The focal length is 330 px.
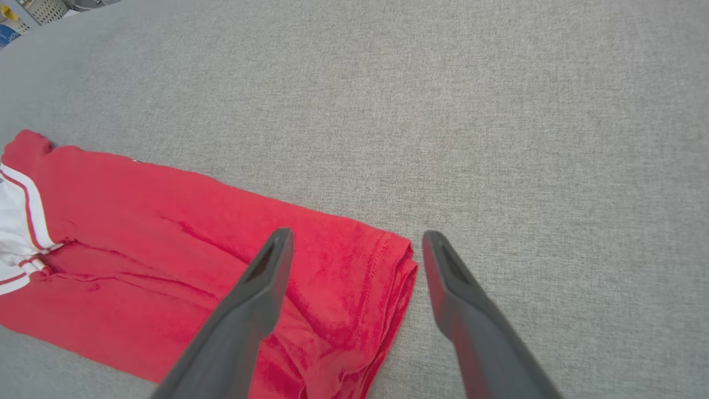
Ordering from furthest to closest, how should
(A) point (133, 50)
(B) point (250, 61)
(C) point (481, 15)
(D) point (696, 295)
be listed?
(A) point (133, 50) → (B) point (250, 61) → (C) point (481, 15) → (D) point (696, 295)

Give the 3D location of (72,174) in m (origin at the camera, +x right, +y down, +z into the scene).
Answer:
(-0.240, -0.022, 0.267)

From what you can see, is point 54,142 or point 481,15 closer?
point 481,15

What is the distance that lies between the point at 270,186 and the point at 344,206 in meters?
0.055

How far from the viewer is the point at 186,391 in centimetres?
5.7

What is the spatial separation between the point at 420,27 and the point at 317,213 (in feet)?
0.501

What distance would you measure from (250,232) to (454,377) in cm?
14.3

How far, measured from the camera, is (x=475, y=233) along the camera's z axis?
17.9 cm

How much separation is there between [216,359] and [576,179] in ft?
0.617

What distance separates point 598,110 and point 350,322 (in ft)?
0.592

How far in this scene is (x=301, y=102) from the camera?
0.785ft

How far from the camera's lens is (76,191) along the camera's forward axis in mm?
259

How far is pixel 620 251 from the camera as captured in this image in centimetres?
16.0

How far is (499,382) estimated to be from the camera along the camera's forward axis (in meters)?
0.062

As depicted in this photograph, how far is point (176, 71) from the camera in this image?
293 millimetres

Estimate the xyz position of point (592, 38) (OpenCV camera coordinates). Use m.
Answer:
(0.146, -0.098, 0.203)

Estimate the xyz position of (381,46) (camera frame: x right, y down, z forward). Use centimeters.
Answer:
(1.9, -11.0, 24.0)

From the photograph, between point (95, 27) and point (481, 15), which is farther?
point (95, 27)

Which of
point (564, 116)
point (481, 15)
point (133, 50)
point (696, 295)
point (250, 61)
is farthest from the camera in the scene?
point (133, 50)

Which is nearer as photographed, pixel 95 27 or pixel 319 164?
pixel 319 164

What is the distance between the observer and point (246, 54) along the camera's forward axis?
27.4cm

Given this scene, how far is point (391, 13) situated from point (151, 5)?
28.5 cm

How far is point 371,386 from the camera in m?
0.170
